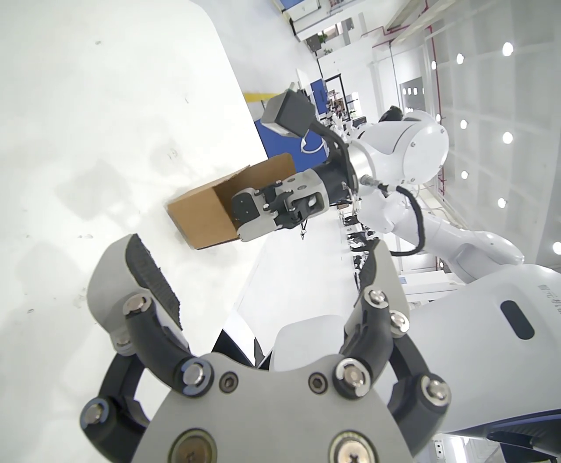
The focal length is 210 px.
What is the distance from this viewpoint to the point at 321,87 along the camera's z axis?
2588 mm

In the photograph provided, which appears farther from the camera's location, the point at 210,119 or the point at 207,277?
the point at 210,119

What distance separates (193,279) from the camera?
1.087 feet

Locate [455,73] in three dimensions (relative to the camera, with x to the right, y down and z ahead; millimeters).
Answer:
(4363, -3902, 4583)

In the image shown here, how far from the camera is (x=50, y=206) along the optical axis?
0.187 metres

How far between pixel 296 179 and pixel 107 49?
0.316 meters

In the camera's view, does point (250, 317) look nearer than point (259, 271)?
Yes

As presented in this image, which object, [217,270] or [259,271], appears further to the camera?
[259,271]

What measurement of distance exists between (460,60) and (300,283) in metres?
6.220

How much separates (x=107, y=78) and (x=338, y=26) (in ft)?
25.341

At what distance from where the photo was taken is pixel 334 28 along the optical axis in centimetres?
536.5

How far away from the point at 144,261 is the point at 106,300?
0.022m

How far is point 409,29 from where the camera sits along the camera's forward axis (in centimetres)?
490.9

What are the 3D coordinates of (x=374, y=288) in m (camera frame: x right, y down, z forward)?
(0.043, 0.022, 0.088)

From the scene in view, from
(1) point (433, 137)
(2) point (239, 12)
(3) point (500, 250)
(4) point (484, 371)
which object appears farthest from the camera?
(2) point (239, 12)

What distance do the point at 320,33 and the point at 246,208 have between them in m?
7.721

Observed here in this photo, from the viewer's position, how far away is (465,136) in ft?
16.003

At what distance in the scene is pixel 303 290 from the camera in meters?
2.994

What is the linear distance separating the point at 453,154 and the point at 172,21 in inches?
292.33

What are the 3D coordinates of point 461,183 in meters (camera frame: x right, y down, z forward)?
(5.075, -1.441, 5.388)

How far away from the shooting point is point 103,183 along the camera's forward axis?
0.236m

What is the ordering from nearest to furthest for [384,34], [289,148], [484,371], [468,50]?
[484,371]
[289,148]
[468,50]
[384,34]

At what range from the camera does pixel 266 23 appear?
11.832 ft
